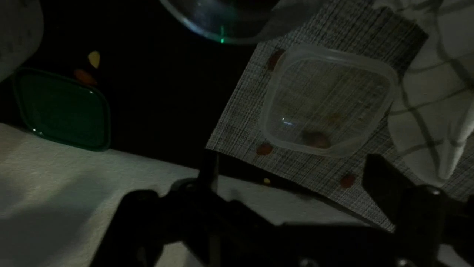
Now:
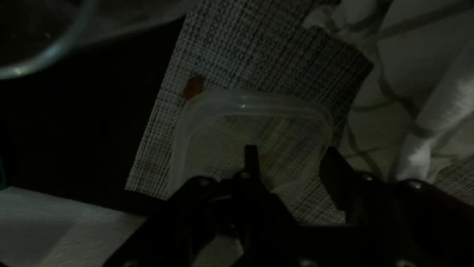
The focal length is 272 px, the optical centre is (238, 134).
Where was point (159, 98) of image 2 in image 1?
[246, 70]
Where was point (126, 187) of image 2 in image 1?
[206, 146]
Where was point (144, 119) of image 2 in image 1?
[230, 88]
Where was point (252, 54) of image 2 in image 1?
[326, 31]
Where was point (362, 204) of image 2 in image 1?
on the gripper
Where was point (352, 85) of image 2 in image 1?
[405, 54]
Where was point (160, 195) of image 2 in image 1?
[233, 153]
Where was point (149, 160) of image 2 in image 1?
[229, 122]
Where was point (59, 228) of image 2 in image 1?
[152, 180]
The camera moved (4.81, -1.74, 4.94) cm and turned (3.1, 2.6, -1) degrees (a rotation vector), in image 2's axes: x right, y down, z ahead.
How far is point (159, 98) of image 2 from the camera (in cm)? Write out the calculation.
In image 1: (246, 70)
Lens distortion: small
With the camera's turn undone = (246, 70) rotated by (-3.1, -2.6, 1) degrees = (235, 85)
Parallax in x = 235 - 159 = 76 px
Pixels from centre = 235 - 238 = -3 px
Depth = (focal length * move right - pixels from centre * move ahead) / parallax = (272 * 4.81 - (-3) * 4.94) / 76 = (1308.32 - (-14.82)) / 76 = 1323.14 / 76 = 17.4 cm
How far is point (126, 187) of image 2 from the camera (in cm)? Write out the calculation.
In image 1: (206, 146)
Lens distortion: small
With the camera's turn undone = (206, 146) rotated by (-3.1, -2.6, 1) degrees = (193, 160)
Parallax in x = 193 - 126 = 67 px
Pixels from centre = 193 - 238 = -45 px
Depth = (focal length * move right - pixels from centre * move ahead) / parallax = (272 * 4.81 - (-45) * 4.94) / 67 = (1308.32 - (-222.3)) / 67 = 1530.62 / 67 = 22.8 cm
